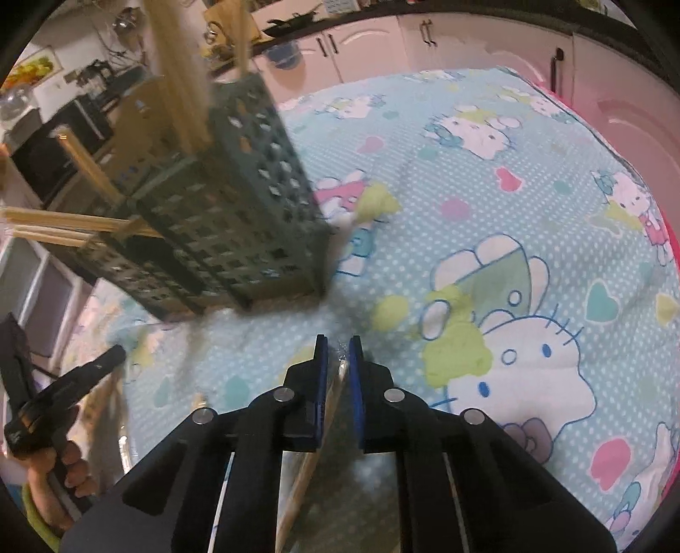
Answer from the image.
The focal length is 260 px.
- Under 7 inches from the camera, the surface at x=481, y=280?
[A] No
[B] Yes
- [B] Yes
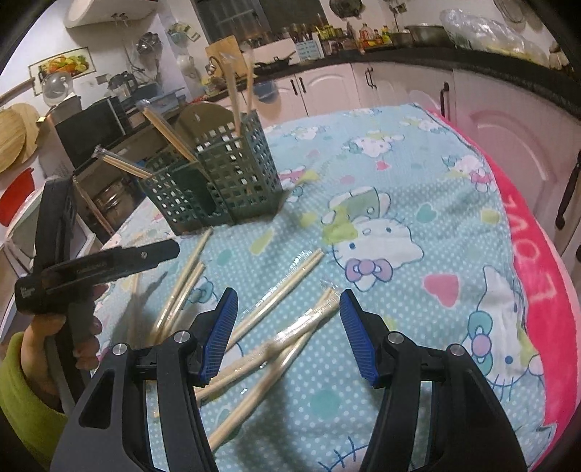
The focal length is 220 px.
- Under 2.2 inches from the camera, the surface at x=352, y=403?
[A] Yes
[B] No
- [B] No
